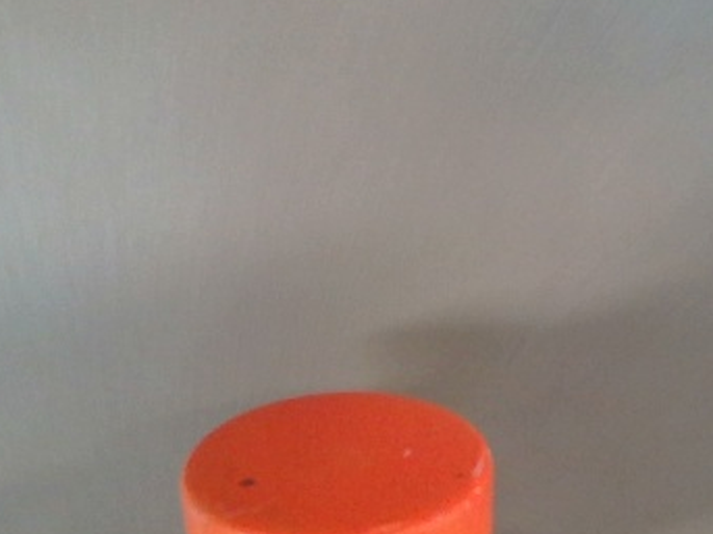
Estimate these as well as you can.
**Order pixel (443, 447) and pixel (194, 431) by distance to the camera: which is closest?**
Pixel (443, 447)

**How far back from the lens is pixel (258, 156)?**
165 millimeters

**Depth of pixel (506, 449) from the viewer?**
176 millimeters

